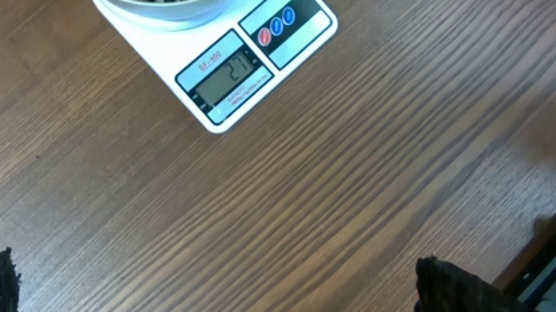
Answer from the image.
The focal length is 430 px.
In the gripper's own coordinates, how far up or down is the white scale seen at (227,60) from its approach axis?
Down by 1.5in
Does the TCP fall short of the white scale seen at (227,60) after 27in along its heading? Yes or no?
No
